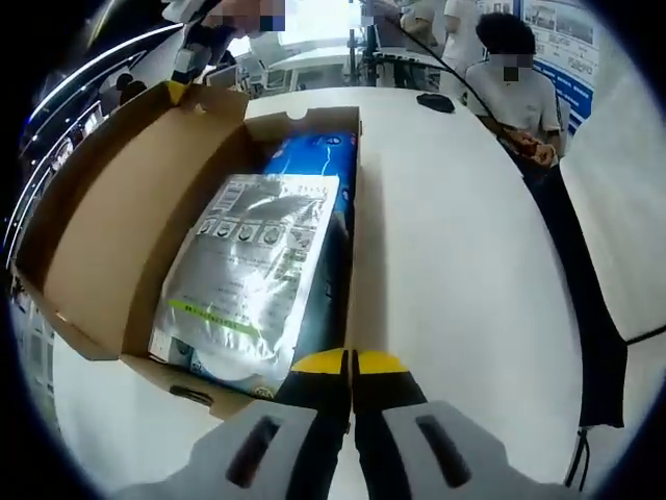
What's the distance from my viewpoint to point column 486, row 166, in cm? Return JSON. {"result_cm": 29.5}
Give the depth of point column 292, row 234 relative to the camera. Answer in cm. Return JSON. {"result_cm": 15.2}
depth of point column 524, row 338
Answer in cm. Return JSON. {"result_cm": 15.2}
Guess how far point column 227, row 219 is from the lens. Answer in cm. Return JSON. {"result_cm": 16.0}
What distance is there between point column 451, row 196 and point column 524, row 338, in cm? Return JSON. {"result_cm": 19.3}
